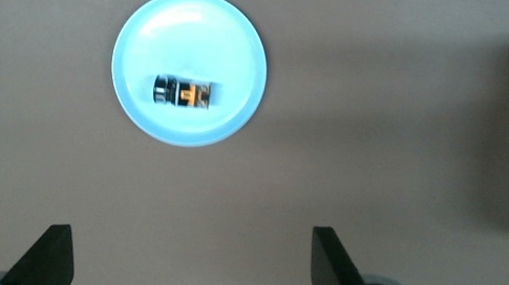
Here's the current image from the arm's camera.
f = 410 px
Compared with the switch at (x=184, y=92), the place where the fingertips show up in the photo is lower.
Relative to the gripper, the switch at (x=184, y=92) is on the left.
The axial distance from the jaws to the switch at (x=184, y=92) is 12.3 inches.
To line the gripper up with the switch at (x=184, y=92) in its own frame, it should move 1.1 inches to the left and 1.5 inches up.
